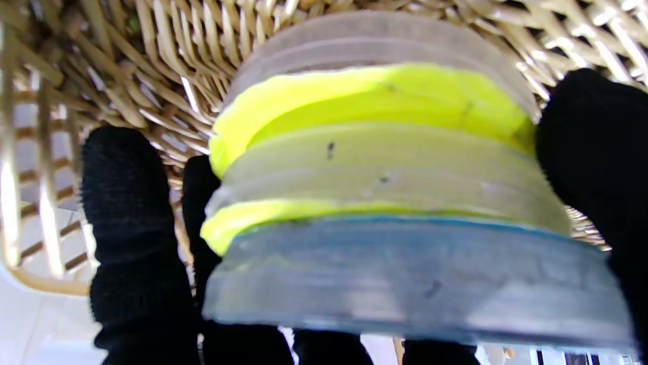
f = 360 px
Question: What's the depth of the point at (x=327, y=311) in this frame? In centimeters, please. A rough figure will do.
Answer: 6 cm

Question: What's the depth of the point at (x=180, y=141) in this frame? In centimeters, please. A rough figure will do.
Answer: 12 cm

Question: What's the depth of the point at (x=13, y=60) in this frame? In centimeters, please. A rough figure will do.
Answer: 7 cm

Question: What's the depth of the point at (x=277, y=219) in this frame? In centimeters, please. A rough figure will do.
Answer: 7 cm

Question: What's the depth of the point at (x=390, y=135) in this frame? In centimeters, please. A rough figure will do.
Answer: 7 cm

